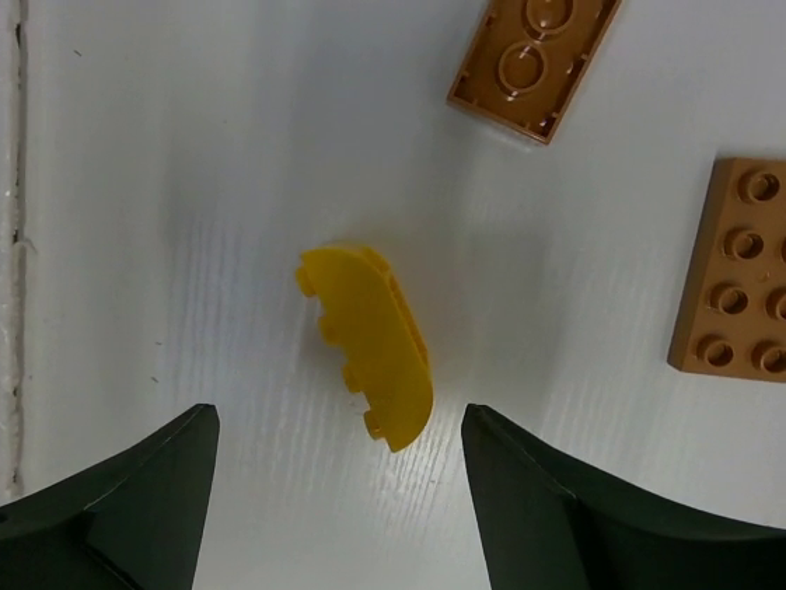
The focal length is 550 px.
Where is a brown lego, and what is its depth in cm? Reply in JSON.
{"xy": [531, 49], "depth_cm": 14.9}
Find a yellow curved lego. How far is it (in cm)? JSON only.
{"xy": [367, 321], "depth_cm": 15.3}
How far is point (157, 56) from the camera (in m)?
0.17
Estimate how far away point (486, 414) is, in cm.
13.9
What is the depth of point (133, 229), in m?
0.18
